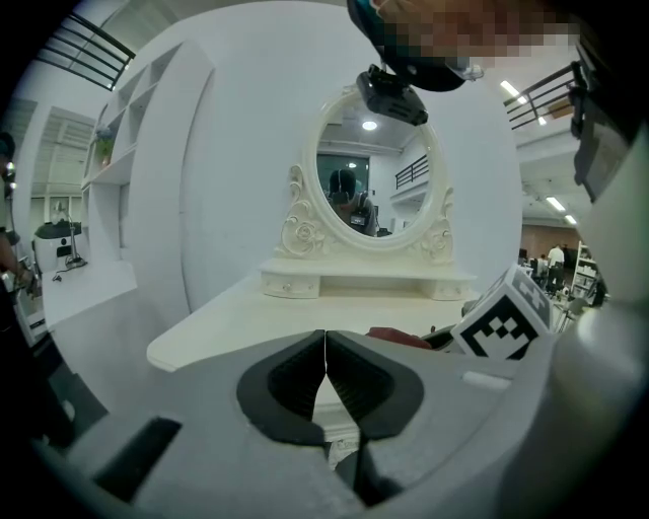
Q1. For this image, determine the depth of pixel (x=250, y=376). Report lengths in meters. Roughly is fine.
A1. 0.05 meters.

Q2. Pixel (x=353, y=314) further away than pixel (x=411, y=182)? True or false?
A2. False.

Q3. Would pixel (x=265, y=168) be more than 0.3 meters from the camera in this shot? True or false?
A3. True.

Q4. Please compute the straight-line distance between pixel (x=442, y=180) and pixel (x=250, y=376). Report lengths in meters. Roughly is fine.
A4. 0.79 meters.

Q5. What's the camera depth reading for pixel (x=310, y=257) in meters? Roughly is fine.
A5. 0.58 meters.

Q6. Using depth, how far is pixel (x=353, y=314) from pixel (x=380, y=189) in meters? Roughly is fine.
A6. 0.48 meters.

